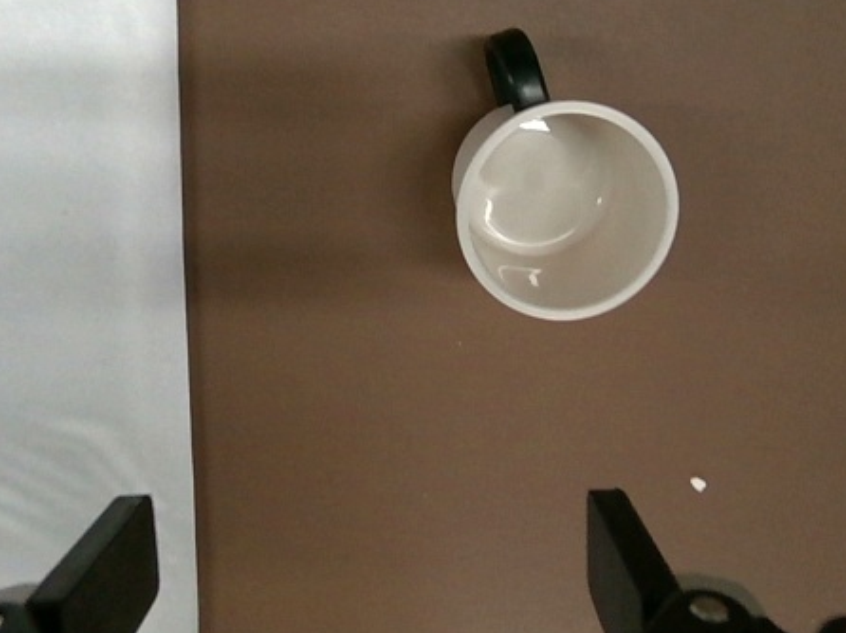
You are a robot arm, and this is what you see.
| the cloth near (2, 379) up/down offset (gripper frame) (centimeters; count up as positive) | -5.2 |
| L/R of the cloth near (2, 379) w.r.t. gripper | left |
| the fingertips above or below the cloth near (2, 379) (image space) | below |
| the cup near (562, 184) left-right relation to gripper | right |
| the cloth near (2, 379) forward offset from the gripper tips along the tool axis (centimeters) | 25.2 |
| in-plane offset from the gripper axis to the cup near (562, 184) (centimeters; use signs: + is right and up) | 8.7, 6.0 |
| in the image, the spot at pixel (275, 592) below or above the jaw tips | below |
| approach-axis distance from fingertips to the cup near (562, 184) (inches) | 9.2 |
